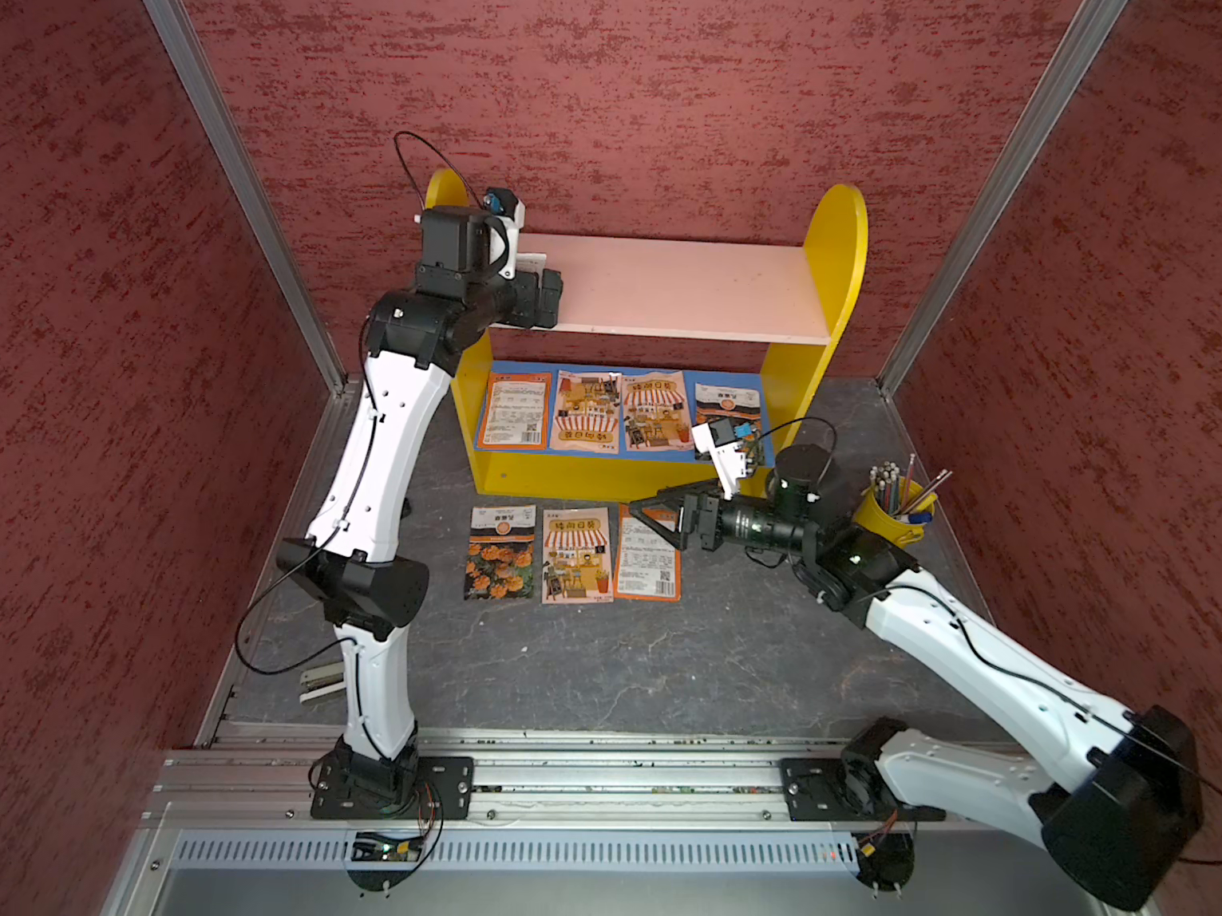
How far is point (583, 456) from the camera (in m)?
0.956
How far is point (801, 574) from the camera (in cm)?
57.6
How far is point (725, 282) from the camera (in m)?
0.793
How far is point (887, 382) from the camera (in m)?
1.248
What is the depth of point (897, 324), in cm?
116.3
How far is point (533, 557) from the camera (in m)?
0.967
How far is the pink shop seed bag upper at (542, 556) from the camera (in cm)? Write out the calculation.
True size ≈ 16.9 cm
Endpoints: (540, 603), (543, 508)
Size in the image = √((543 - 540)² + (603 - 508)²) = 95 px
Focal length ≈ 580 px
Depth = focal length × true size / size in the image = 580 × 16.9 / 95 = 103.2 cm
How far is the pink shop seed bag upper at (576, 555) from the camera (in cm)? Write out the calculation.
True size ≈ 11.8 cm
Endpoints: (540, 555), (611, 555)
Size in the image = 611 - 540 = 71 px
Depth = focal length × true size / size in the image = 580 × 11.8 / 71 = 96.4 cm
